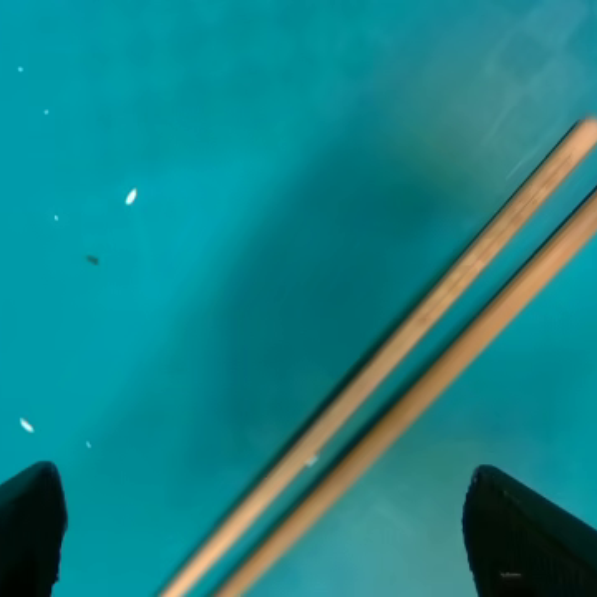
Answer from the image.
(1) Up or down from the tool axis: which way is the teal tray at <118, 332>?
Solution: down
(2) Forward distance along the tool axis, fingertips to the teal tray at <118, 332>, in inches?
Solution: 4.1
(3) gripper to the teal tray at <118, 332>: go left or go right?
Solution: left
